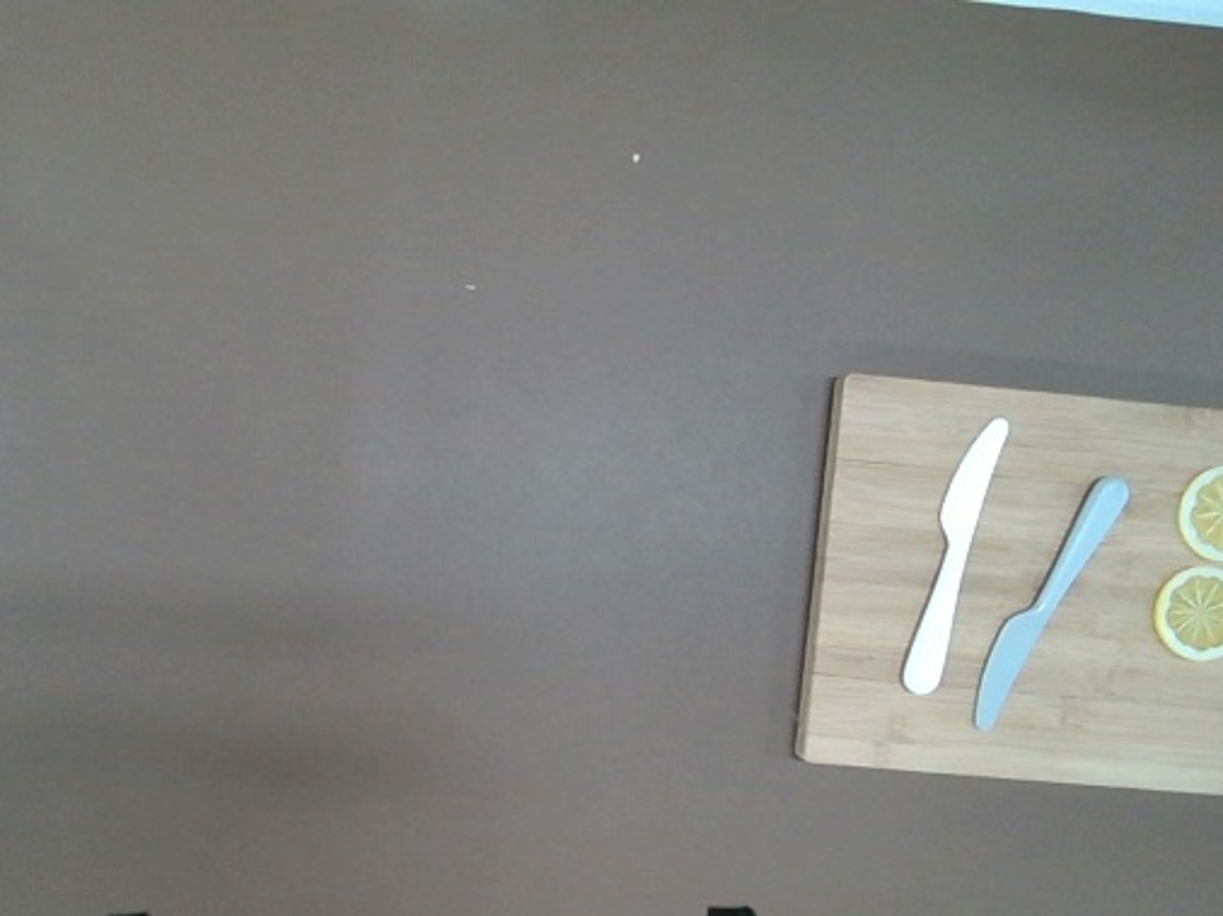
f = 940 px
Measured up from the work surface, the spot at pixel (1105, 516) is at 1.8 cm.
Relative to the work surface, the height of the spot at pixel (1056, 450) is 1.5 cm.
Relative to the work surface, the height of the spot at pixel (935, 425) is 1.5 cm.
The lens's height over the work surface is 57.3 cm.
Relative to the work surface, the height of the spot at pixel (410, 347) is 0.0 cm.
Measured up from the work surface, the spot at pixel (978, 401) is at 1.5 cm.
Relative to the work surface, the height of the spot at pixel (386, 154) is 0.0 cm.
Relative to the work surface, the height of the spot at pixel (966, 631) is 1.6 cm.
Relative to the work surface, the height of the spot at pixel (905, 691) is 1.5 cm.
